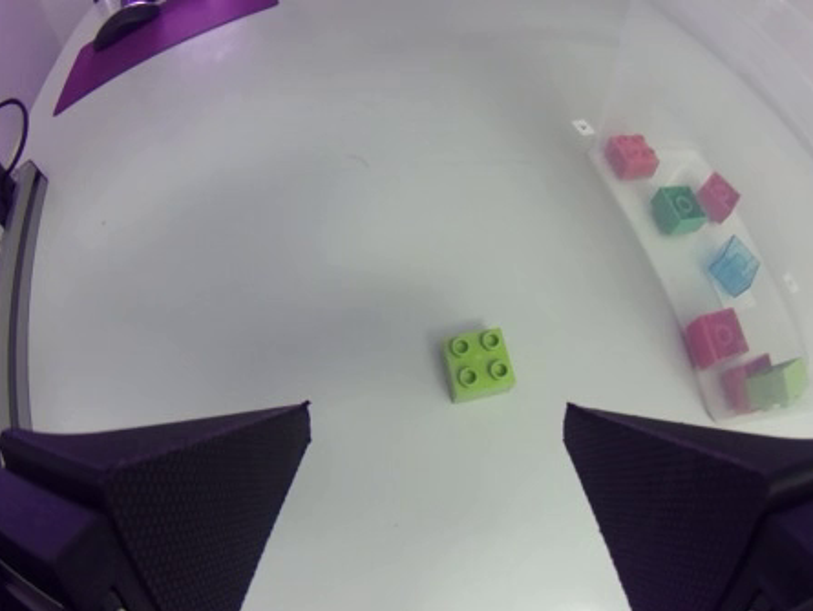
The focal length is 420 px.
Q1. What's the grasp width for the lime brick (centimetres)?
A1. 3.3 cm

